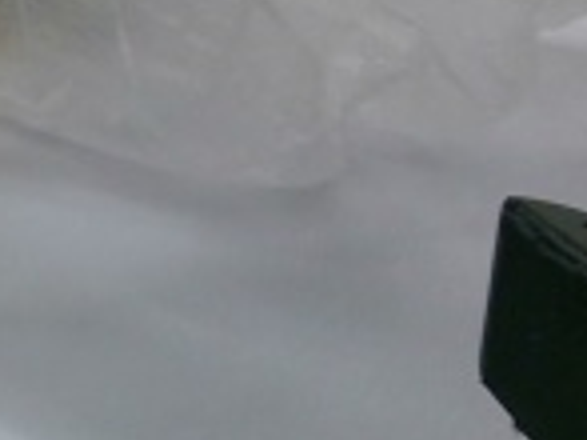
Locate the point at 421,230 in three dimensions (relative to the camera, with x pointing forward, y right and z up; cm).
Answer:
(21.9, 2.9, -0.2)

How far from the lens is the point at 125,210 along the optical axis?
22.0cm

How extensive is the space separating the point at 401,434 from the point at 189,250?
6.5cm

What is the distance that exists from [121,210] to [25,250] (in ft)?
0.09

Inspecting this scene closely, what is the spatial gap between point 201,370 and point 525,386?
99 mm

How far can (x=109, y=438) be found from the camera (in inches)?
6.85

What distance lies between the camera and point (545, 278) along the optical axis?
9.5cm

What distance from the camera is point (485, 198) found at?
229 mm

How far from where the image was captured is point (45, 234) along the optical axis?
21.3 cm

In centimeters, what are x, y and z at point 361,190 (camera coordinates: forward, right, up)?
(22.8, 1.6, 0.8)

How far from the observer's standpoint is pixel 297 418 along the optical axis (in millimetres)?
180

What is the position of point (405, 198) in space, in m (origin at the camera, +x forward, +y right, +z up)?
(0.227, 0.027, 0.006)

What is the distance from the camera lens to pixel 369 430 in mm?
180

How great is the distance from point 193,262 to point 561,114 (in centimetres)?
11.2

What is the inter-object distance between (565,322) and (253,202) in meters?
0.14

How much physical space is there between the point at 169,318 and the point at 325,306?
0.115ft

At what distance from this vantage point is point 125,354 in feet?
0.62

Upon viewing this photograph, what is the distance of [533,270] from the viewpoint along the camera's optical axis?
0.319 ft
